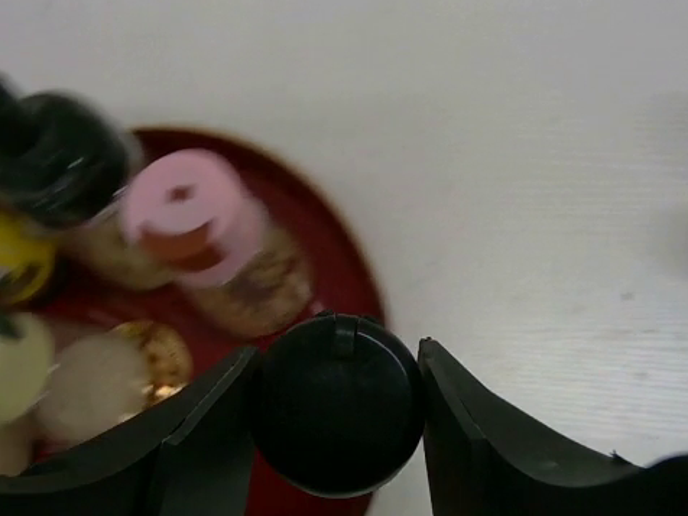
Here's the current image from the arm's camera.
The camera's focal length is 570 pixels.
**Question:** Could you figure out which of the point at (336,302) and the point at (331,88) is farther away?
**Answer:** The point at (331,88) lies farther out.

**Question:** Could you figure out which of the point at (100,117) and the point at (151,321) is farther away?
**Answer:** The point at (151,321) lies farther out.

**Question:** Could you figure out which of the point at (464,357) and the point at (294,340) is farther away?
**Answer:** The point at (464,357) lies farther out.

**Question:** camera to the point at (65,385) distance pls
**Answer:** It's 27.3 cm away.

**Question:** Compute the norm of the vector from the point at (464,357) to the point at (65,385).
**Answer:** I'd say 19.8 cm.

